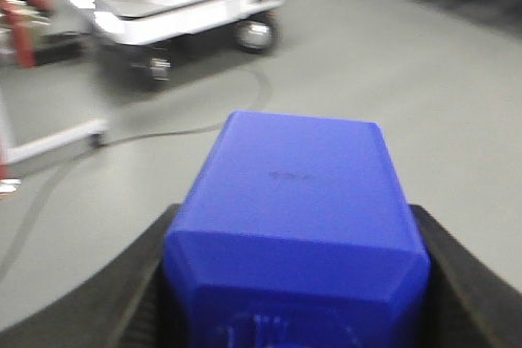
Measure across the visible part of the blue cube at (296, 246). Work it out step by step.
Physical size: about 4.6 cm
Endpoints: (164, 246), (426, 246)
Apparent size = 426 - 164 = 262 px
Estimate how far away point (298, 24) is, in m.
2.58
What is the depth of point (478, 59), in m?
2.37
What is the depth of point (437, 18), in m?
2.73
